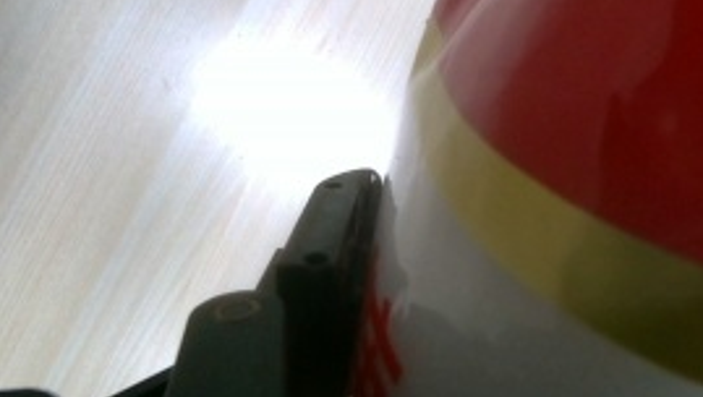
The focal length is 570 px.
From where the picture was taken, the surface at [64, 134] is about 0.19 m away.
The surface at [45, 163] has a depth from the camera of 0.19 m.
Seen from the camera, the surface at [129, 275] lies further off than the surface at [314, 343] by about 0.17 m.
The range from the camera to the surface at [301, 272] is 0.08 m.
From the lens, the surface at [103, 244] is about 0.23 m away.
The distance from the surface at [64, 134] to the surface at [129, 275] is 0.08 m.
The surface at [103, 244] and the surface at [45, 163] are 0.05 m apart.
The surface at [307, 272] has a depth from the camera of 0.08 m.
